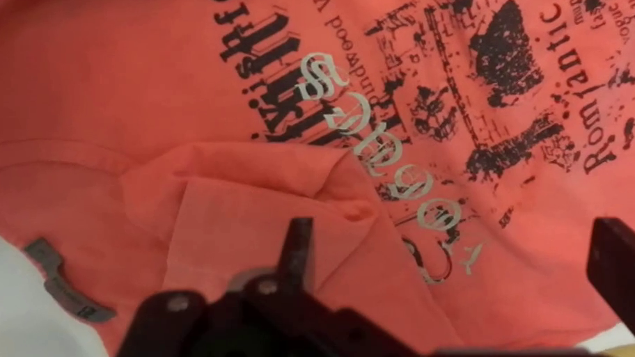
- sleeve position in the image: (251, 217)
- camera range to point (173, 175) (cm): 29.0
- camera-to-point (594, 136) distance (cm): 27.8
